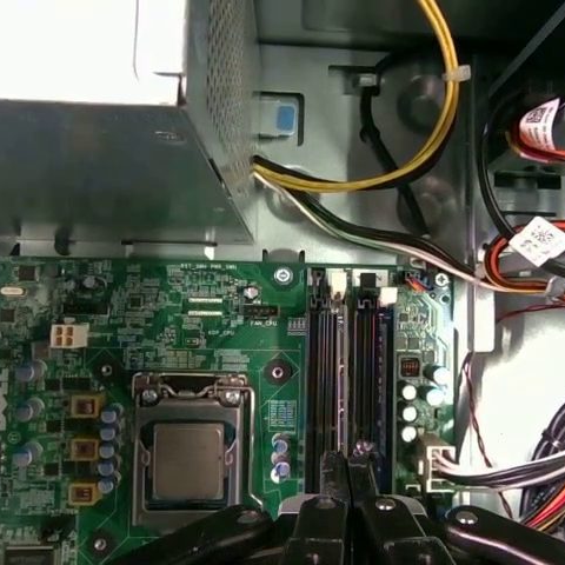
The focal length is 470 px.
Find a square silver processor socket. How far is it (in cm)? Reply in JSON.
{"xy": [190, 450], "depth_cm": 20.0}
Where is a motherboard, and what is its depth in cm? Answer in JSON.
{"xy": [128, 397], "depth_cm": 20.4}
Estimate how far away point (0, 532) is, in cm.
19.8
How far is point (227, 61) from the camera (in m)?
0.116
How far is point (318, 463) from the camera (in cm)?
20.4
